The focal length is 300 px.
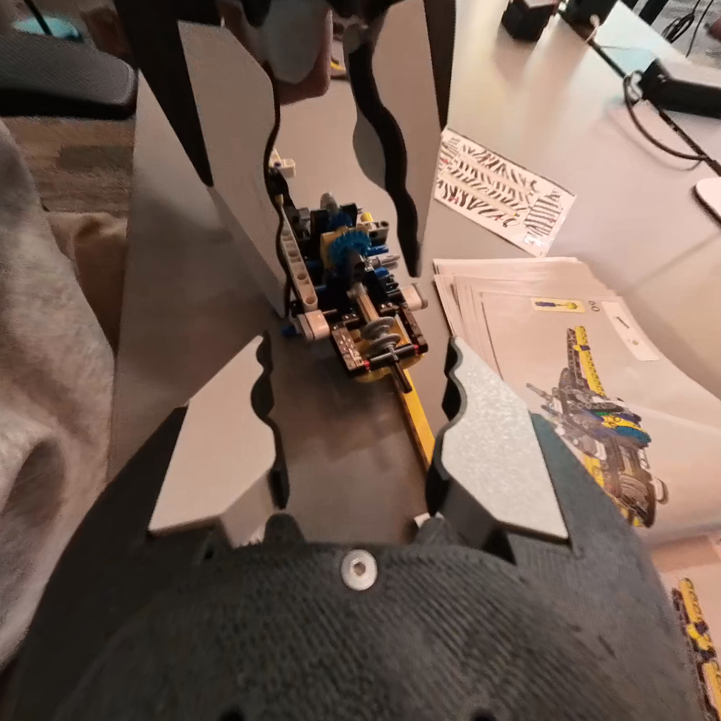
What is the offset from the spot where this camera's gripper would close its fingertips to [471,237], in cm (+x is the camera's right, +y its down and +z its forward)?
(9.0, -8.5, 9.1)

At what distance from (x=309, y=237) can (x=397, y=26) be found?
0.287 ft

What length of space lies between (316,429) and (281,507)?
0.086 m

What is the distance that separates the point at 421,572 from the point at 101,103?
1.240ft

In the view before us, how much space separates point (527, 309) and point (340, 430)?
159 millimetres

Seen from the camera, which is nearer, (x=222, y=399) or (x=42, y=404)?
(x=222, y=399)

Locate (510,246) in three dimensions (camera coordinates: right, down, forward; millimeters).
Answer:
(122, -92, 245)

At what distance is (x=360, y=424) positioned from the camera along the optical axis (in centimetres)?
16.9

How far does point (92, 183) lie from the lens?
1127mm

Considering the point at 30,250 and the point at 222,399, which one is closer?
the point at 222,399

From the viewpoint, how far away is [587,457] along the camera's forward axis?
0.501 ft

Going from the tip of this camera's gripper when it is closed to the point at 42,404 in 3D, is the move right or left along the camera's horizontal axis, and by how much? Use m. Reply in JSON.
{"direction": "left", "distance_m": 0.148}

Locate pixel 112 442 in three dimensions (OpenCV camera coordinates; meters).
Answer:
(-0.122, 0.040, 0.148)

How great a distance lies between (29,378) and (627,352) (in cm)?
34.2

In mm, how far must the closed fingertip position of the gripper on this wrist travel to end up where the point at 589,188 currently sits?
303

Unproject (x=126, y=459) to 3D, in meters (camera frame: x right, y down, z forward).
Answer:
(-0.113, 0.048, 0.146)

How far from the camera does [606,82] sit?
1.302ft

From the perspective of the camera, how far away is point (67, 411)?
0.149m

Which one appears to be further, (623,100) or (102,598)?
(623,100)

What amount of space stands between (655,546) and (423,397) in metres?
0.144

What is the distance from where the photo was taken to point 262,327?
185mm

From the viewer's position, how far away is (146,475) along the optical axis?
0.226ft

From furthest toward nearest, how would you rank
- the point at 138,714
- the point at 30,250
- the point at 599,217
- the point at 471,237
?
the point at 599,217 > the point at 471,237 > the point at 30,250 > the point at 138,714

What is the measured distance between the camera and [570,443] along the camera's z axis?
0.158 m

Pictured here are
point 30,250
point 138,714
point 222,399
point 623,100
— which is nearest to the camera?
point 138,714

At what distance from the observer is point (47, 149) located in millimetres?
1168

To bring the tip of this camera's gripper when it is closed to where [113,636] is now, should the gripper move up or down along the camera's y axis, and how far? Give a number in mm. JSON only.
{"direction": "down", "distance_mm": 56}
